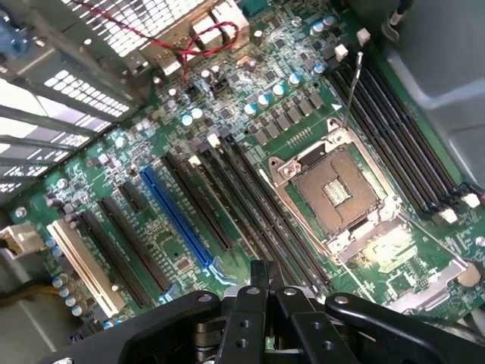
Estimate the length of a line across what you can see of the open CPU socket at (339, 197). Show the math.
Real size ≈ 8.8 cm
Edges: (306, 148), (369, 240)
Size in the image = √((369 − 306)² + (240 − 148)²) = 112 px
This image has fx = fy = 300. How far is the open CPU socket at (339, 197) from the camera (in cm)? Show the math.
Depth = focal length × real size ÷ size in the image = 300 × 8.8 ÷ 112 = 23.6 cm
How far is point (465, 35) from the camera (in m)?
0.166
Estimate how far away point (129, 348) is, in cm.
7.7
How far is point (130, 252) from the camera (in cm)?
24.1
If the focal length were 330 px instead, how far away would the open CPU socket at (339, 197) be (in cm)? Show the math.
Depth = focal length × real size ÷ size in the image = 330 × 8.8 ÷ 112 = 25.9 cm
